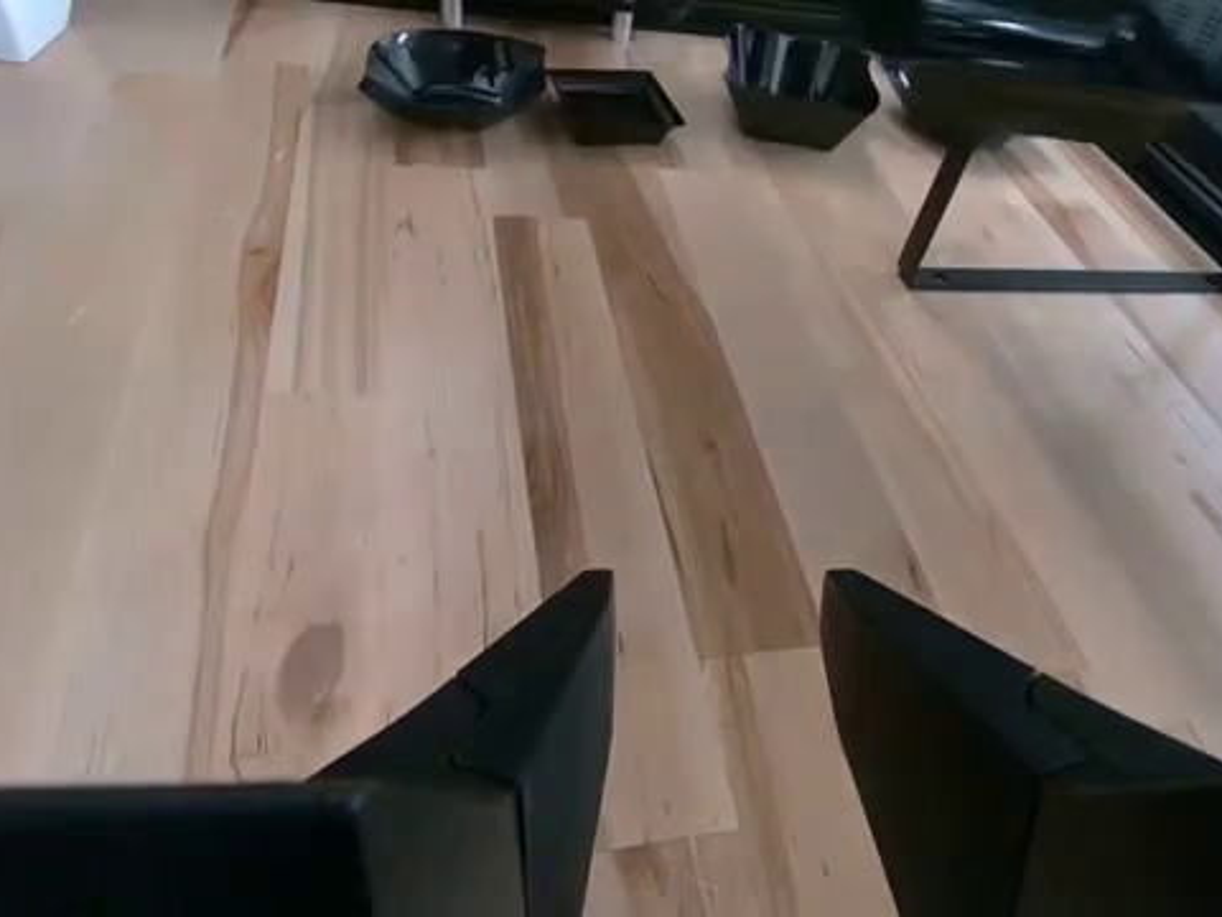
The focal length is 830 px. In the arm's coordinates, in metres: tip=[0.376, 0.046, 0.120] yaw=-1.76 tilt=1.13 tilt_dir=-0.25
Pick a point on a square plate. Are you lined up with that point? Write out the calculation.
Square plate: pixel (617, 105)
Where the gripper would land if lowered straight down: (636, 900)
Error right in the image: about -0.018 m
Error up in the image: about 0.381 m
Image right, in the arm's axes = (cos(yaw), sin(yaw)) = (cos(-1.76), sin(-1.76)) = (-0.188, -0.982)
Image up, in the arm's axes = (-sin(yaw), cos(yaw)) = (0.982, -0.188)
Move = error right * image right + error up * image up = -0.018 * (-0.188, -0.982) + 0.381 * (0.982, -0.188) = (0.378, -0.054) m
Goal = tip + move = (0.376, 0.046) + (0.378, -0.054) = (0.754, -0.008) m
Distance to move = sqrt(0.378^2 + (-0.054)^2) = 0.382 m
Lined up (within 0.02 m)? 0.382 >= 0.02, so no
